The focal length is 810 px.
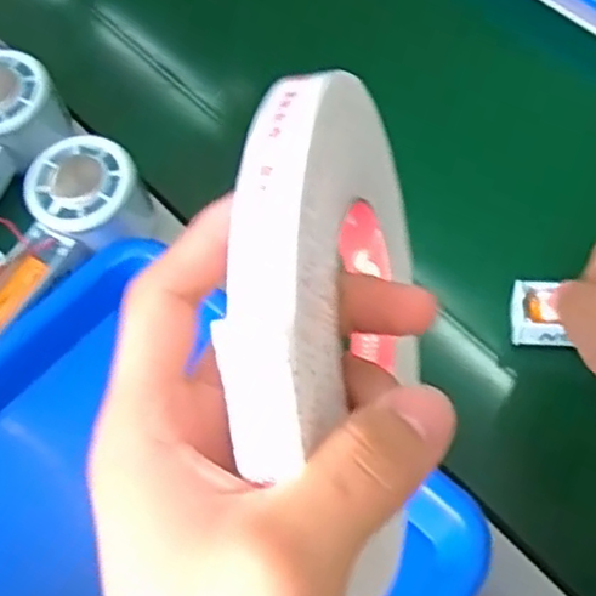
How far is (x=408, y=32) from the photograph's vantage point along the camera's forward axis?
0.850 meters

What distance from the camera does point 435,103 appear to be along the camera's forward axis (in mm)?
898

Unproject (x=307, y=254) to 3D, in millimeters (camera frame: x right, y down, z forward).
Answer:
(2, -11, 196)

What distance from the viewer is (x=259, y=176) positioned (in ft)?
0.651

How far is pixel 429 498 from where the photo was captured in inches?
14.81

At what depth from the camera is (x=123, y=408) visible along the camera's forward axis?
202 millimetres

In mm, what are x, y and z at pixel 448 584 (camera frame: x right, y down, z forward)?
(67, 125, 370)

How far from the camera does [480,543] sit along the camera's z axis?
372 mm

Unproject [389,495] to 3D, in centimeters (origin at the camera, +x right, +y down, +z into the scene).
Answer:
(2.0, 4.3, 18.2)

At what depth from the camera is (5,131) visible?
0.464m

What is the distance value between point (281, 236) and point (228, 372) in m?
0.033

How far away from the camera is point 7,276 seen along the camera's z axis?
0.441 meters

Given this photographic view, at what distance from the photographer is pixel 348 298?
8.80 inches
